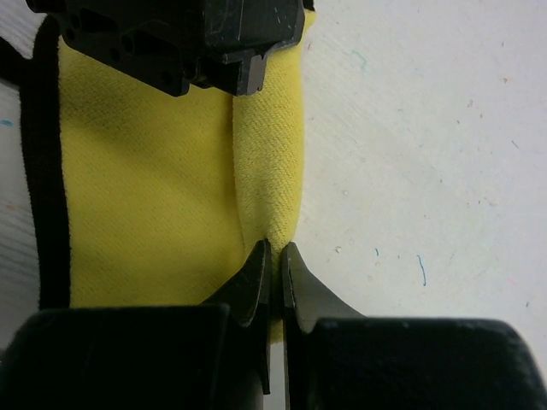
The distance between the lens and the spot at column 459, row 378 is 3.0 centimeters.
Measured in 3D, the distance from the yellow towel at column 146, row 189 to the spot at column 256, row 307 is 11.0 centimeters.
From the lens, the spot at column 256, row 307 is about 7.9 centimeters away.
Of the yellow towel at column 146, row 189 and the spot at column 335, row 250, the camera is farther from the spot at column 335, row 250.
In this image, the depth of the spot at column 236, row 240 is roughly 17.3 centimeters.
distance from the spot at column 190, row 196 to the spot at column 109, row 216 is roughly 3.8 centimeters
The spot at column 335, row 250 lies at a distance from the spot at column 236, row 240 of about 6.9 centimeters.
Looking through the camera, the spot at column 109, row 216 is about 15.9 centimeters away.
